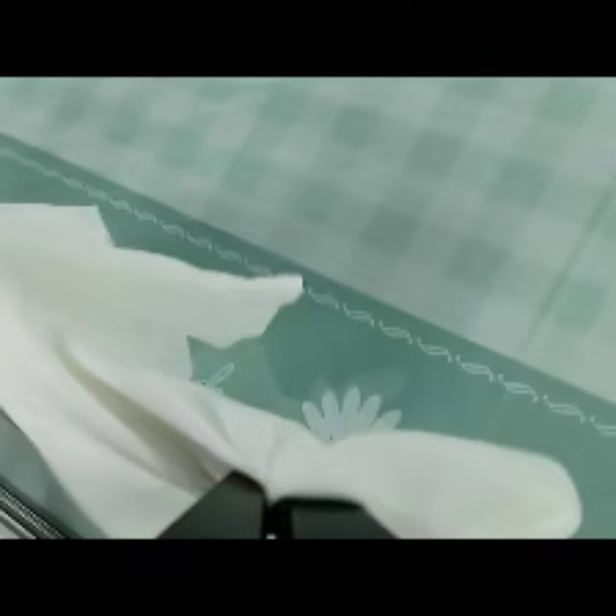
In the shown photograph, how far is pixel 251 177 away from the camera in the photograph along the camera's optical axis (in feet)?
1.993

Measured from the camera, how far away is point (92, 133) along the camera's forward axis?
66.0cm

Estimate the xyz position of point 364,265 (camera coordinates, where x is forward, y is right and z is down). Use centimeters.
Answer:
(55.1, 8.5, -6.8)

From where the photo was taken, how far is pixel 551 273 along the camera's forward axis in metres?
0.507

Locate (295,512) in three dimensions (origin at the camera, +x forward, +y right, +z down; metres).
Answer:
(0.148, 0.007, 0.040)

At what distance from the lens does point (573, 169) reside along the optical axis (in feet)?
1.717

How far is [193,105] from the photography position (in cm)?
64.0

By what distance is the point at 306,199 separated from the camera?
1.928 ft

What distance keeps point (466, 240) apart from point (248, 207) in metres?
0.201

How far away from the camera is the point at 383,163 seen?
1.890 feet

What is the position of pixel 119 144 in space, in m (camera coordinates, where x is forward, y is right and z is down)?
(0.646, -0.151, -0.203)

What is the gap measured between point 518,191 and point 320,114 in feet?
0.653

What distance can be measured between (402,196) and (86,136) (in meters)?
0.337

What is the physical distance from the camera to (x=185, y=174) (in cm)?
61.6

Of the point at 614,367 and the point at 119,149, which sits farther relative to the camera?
the point at 119,149

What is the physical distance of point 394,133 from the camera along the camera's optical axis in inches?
22.85

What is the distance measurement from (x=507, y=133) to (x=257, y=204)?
9.02 inches

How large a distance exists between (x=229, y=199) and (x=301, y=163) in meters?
0.076

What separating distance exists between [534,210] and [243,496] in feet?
1.510
